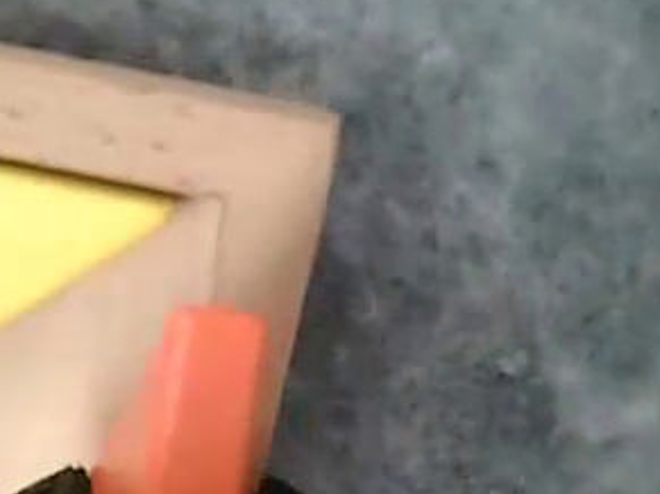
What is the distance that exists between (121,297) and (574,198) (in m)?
0.056

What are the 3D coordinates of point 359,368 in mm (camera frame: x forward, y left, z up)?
(133, -4, -16)

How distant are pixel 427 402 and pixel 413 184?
1.16 inches

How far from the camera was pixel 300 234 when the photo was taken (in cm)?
11.5

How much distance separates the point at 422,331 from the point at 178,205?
1.46 inches

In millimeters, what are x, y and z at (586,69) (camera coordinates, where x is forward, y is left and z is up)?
(125, -29, 20)

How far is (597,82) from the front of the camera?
12.6cm

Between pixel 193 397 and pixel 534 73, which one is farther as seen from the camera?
pixel 534 73

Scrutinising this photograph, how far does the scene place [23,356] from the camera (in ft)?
0.415

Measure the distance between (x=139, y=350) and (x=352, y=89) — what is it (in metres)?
0.041

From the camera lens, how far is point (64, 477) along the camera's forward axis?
0.119 metres

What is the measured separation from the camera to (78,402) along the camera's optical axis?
0.129 m

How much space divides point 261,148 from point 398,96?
0.021 m

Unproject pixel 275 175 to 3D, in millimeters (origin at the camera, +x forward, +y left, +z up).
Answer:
(112, 6, 8)

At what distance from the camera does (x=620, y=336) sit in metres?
0.135

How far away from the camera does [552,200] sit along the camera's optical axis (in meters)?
0.129

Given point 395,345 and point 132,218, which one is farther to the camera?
point 395,345

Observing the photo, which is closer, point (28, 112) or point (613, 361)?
point (28, 112)

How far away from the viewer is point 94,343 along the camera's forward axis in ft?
0.415

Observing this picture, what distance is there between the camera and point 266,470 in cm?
13.7

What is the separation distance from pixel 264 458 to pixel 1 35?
5.9 cm
